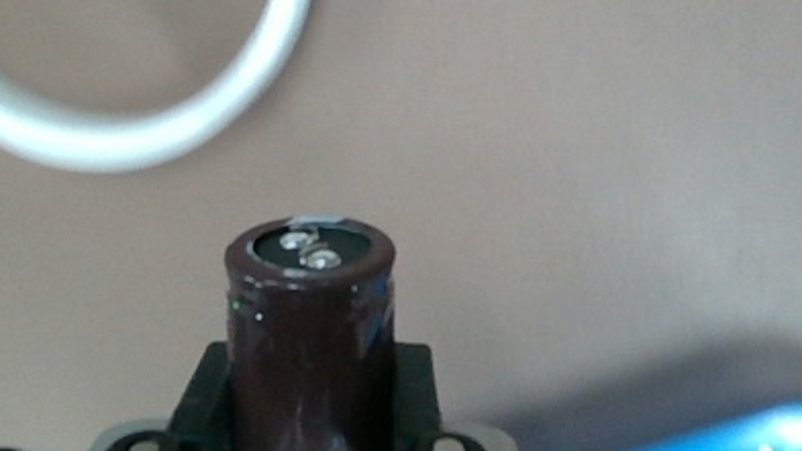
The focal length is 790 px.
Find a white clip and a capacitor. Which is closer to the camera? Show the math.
White clip: at (103, 143), depth ≈ 28.6 cm
Capacitor: at (309, 384), depth ≈ 13.0 cm
Compare the depths: 13.0 < 28.6
Closer: capacitor
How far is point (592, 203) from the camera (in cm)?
29.2
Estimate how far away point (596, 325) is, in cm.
30.2
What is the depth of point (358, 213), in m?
0.305
